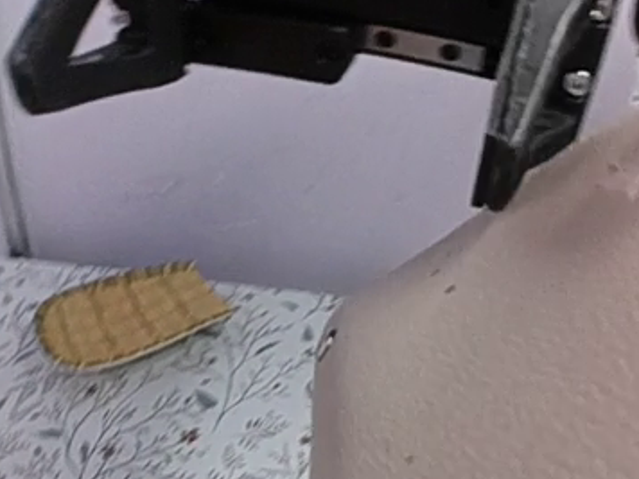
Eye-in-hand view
What depth does the camera see the point at <185, 9> at (cm)? No need to be exact. -> roughly 17 cm
Is it the case that the point at <273, 252> lies farther from the camera than the point at <316, 320>? Yes or no? -> yes
The point at <33, 34> is how far from the camera (cm)? No need to be exact. -> roughly 11 cm
how far away is the point at <130, 253> from the point at <316, 320>
I need it in cm. No need to be exact. -> roughly 33 cm
Estimate depth: the point at <81, 201>. I need it in cm. No need to be exact. -> roughly 83 cm
Roughly how far is the point at <295, 176> from the point at <81, 201> in the actual scene (cm)? No need to be exact. -> roughly 32 cm
